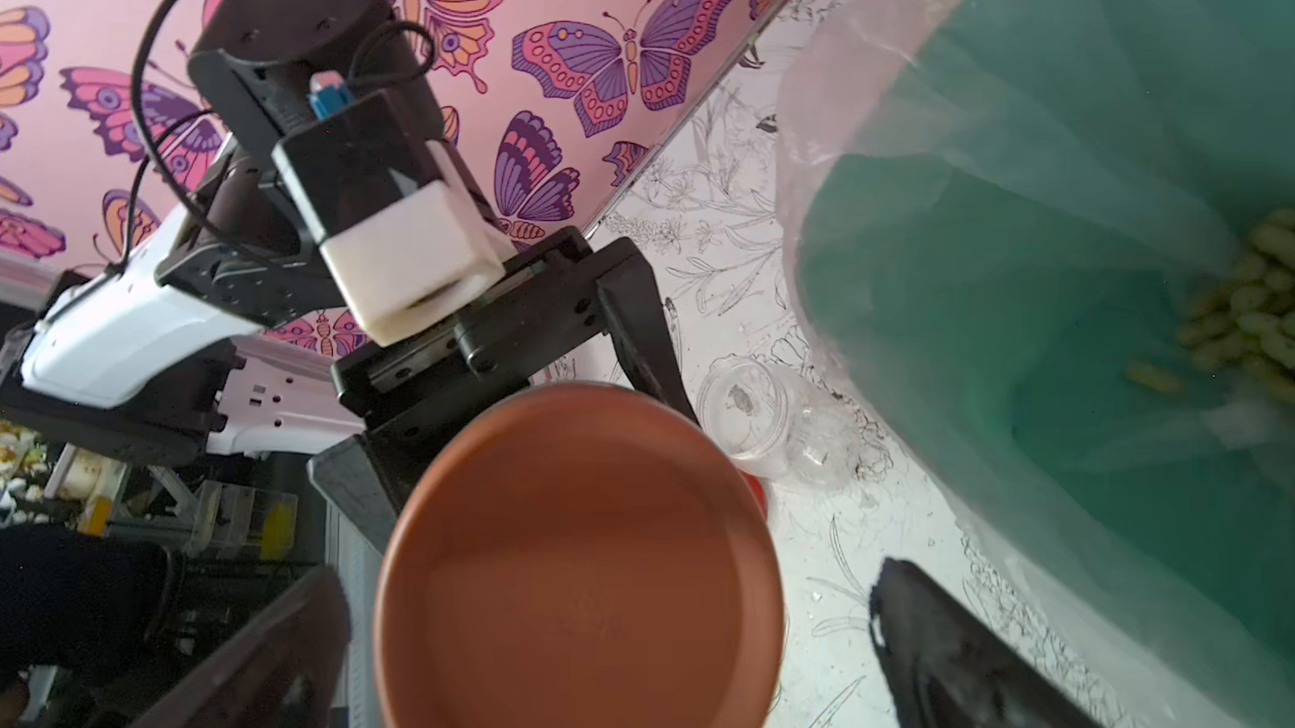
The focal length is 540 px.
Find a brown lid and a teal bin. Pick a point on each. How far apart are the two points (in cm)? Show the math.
Brown lid: pixel (581, 602), depth ≈ 10.6 cm
Teal bin: pixel (1144, 85), depth ≈ 22.4 cm
Difference across the image ≈ 26.5 cm
Depth difference = 22.4 - 10.6 = 11.8 cm
Straight-line distance = √(difference across the image² + depth difference²) = √(26.5² + 11.8²) = 29.0 cm
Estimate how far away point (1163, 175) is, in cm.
24.4
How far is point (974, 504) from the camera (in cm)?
14.3
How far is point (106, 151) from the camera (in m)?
0.578
